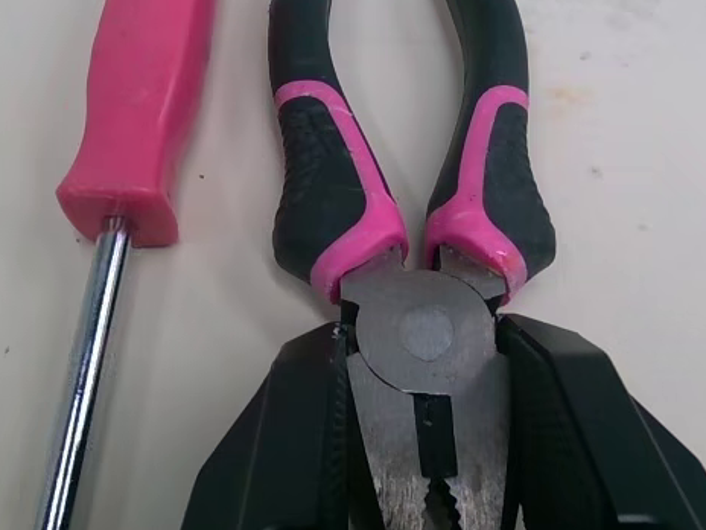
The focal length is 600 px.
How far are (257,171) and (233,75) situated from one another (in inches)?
1.15

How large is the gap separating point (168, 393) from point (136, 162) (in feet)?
0.135

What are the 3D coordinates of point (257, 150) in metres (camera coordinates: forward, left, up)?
(0.132, 0.021, 0.025)

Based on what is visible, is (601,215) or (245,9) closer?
(601,215)

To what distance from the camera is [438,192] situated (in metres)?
0.107

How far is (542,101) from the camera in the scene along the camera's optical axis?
0.474 feet

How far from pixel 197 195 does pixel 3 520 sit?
66mm

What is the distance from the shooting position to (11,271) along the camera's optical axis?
0.366 ft

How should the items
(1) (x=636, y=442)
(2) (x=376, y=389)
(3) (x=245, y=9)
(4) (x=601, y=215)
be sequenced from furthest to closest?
(3) (x=245, y=9), (4) (x=601, y=215), (2) (x=376, y=389), (1) (x=636, y=442)

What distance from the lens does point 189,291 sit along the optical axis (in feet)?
0.366

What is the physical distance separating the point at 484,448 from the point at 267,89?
0.322 ft

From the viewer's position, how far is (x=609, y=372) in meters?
0.070

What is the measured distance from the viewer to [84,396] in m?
0.095

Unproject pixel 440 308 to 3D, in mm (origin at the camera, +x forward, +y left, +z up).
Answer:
(91, -13, -7)

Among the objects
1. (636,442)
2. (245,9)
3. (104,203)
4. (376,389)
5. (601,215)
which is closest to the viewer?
(636,442)

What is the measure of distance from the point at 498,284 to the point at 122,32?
3.55 inches

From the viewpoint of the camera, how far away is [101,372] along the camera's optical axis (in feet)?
0.325

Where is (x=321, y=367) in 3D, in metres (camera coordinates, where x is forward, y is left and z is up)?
(0.075, 0.004, -0.013)

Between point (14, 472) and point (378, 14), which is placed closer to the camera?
point (14, 472)

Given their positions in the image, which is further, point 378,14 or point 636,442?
point 378,14

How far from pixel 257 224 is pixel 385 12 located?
7.4cm

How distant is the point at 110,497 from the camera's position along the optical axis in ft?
0.298

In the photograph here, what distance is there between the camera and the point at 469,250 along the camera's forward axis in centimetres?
10.0
